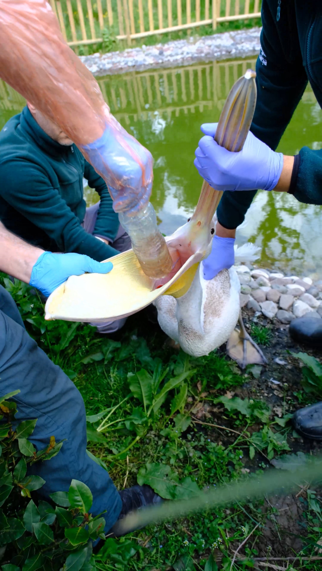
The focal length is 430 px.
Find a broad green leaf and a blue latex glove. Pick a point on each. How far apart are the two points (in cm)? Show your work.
Broad green leaf: pixel (167, 482), depth ~ 100.5 cm
Blue latex glove: pixel (122, 167), depth ~ 55.3 cm
Offset across the image ~ 61.7 cm
Depth offset = 100.5 - 55.3 = 45.2 cm
Total distance = sqrt(offset across the image**2 + depth offset**2) = sqrt(61.7**2 + 45.2**2) = 76.5 cm
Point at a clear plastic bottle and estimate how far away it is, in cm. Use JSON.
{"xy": [147, 242], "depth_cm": 66.1}
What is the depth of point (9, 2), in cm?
47.1
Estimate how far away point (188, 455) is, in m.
1.067
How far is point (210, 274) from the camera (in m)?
1.166
